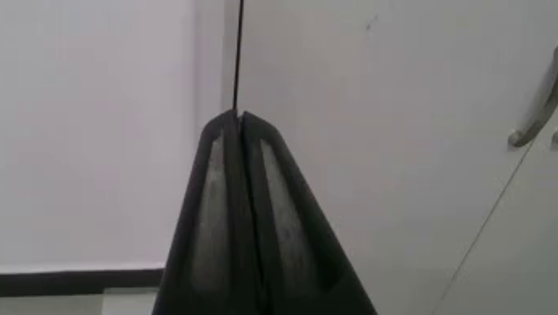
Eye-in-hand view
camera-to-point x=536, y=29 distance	36 cm
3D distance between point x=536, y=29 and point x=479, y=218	18 cm
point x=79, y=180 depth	68 cm
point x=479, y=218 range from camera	48 cm
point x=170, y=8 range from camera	55 cm
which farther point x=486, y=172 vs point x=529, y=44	point x=486, y=172
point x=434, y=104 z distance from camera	38 cm
